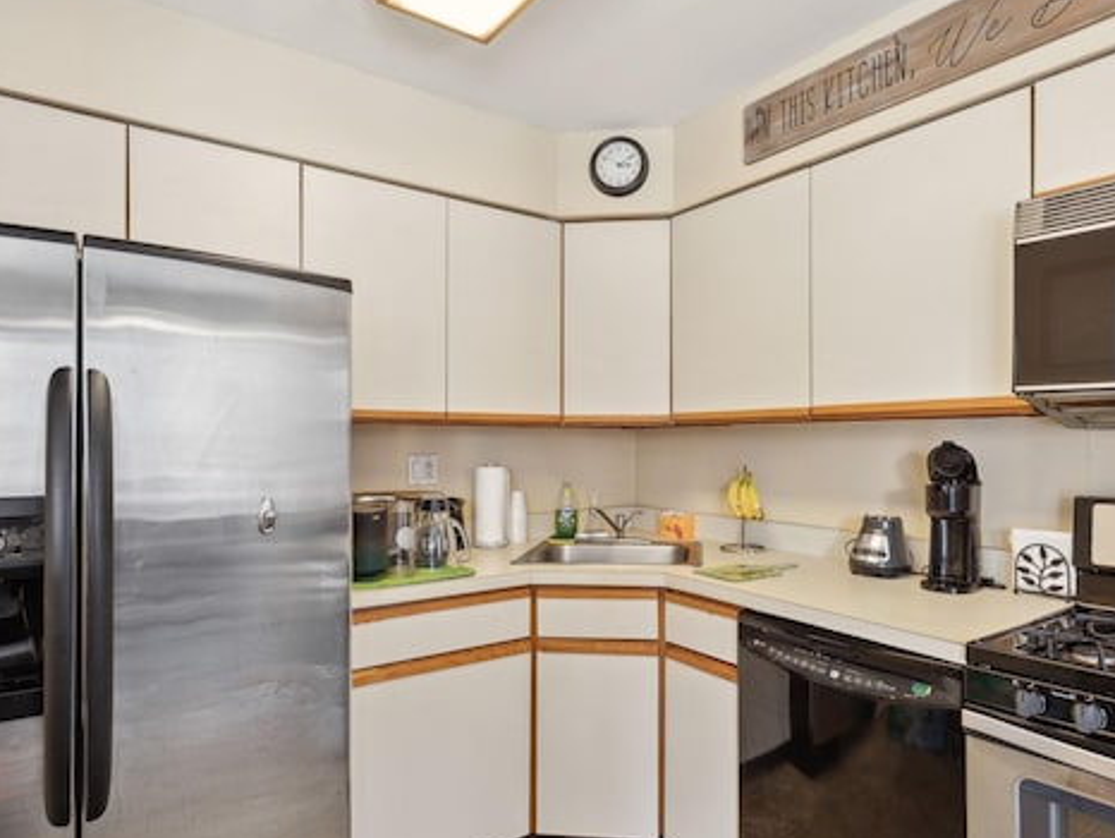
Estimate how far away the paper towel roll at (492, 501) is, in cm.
252.1
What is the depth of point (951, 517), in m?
1.786
